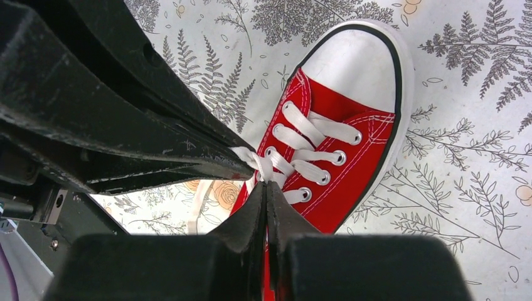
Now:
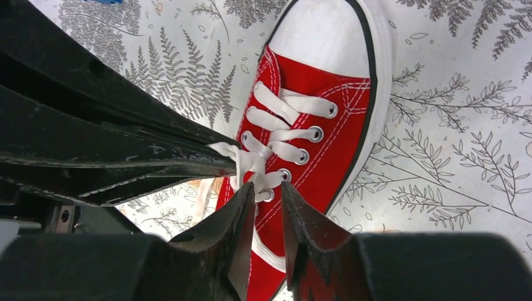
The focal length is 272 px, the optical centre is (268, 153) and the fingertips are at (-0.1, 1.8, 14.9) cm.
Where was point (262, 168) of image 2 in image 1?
[282, 184]
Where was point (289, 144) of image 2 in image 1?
[313, 164]
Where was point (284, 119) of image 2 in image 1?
[310, 140]
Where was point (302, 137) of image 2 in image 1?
[326, 159]
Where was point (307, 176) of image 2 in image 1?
[325, 196]
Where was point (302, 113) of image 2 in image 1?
[328, 136]
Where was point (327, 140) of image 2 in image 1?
[348, 164]
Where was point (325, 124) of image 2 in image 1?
[348, 150]
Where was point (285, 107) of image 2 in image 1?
[312, 129]
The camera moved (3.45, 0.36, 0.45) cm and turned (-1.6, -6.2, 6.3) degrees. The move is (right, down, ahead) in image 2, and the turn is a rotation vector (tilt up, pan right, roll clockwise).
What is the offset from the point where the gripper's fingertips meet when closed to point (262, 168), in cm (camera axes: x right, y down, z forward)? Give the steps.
Match in image 1: (282, 184)
Lens distortion: small
With the camera's turn undone = (282, 184) rotated by (1.6, 6.2, -6.3) degrees = (315, 173)
Disparity in x = 315 - 262 = 53 px
Pixels from centre = 315 - 268 = 47 px
Depth = (focal length * move right - pixels from centre * move ahead) / disparity = (272 * 3.45 - 47 * 0.45) / 53 = (938.4 - 21.15) / 53 = 917.25 / 53 = 17.3 cm
Right of the camera = (x - centre x) * depth / focal length = (262 - 268) * 17.3 / 272 = -0.4 cm
Down from the camera = (y - centre y) * depth / focal length = (168 - 153) * 17.3 / 272 = 1.0 cm
From the fingertips = (right, down, depth) - fingertips = (-0.4, 1.0, 17.3) - (-0.1, 1.8, 14.9) = (-0.3, -0.8, 2.4) cm
If I closed now, would that point be between the fingertips? no
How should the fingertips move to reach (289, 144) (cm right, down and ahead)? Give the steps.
Match in image 1: (313, 164)
Lens distortion: small
With the camera's turn undone = (313, 164) rotated by (1.6, 6.2, -6.3) degrees = (344, 150)
Disparity in x = 344 - 289 = 55 px
Pixels from centre = 344 - 268 = 76 px
Depth = (focal length * move right - pixels from centre * move ahead) / disparity = (272 * 3.45 - 76 * 0.45) / 55 = (938.4 - 34.2) / 55 = 904.2 / 55 = 16.4 cm
Right of the camera = (x - centre x) * depth / focal length = (289 - 268) * 16.4 / 272 = 1.3 cm
Down from the camera = (y - centre y) * depth / focal length = (144 - 153) * 16.4 / 272 = -0.5 cm
From the fingertips = (right, down, depth) - fingertips = (1.3, -0.5, 16.4) - (-0.1, 1.8, 14.9) = (1.4, -2.3, 1.5) cm
If I closed now, would that point be between the fingertips? no
